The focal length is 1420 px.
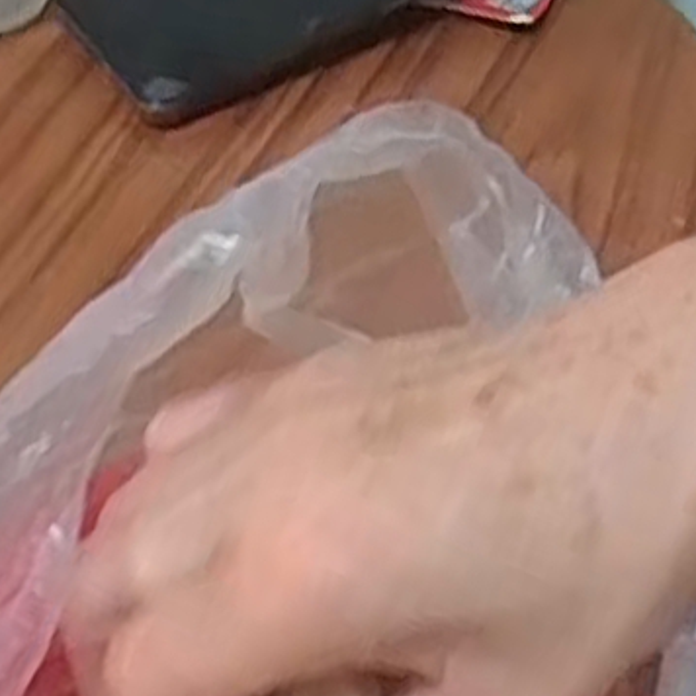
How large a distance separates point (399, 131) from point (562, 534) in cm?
9.2

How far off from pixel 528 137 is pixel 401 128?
7.44 inches

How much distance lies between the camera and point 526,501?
25.9 centimetres

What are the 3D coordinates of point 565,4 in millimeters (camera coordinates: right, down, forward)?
(84, -133, 538)

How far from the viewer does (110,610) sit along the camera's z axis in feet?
0.946

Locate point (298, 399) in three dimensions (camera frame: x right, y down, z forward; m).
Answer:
(-0.010, 0.010, 0.286)

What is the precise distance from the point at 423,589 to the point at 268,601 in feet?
0.089

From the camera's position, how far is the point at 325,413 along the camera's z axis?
276 mm

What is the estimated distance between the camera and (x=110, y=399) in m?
0.268

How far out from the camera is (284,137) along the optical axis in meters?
0.471

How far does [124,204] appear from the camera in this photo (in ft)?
1.517

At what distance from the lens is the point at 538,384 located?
273 millimetres

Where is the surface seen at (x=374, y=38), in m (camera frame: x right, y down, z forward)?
(0.009, -0.111, 0.505)

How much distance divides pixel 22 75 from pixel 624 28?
8.66 inches

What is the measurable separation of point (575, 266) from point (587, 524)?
3.24 inches

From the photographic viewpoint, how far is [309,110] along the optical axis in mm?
481

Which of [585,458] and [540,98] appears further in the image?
[540,98]

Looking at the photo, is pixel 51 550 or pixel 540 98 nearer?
pixel 51 550

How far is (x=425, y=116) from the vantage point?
30.0 cm
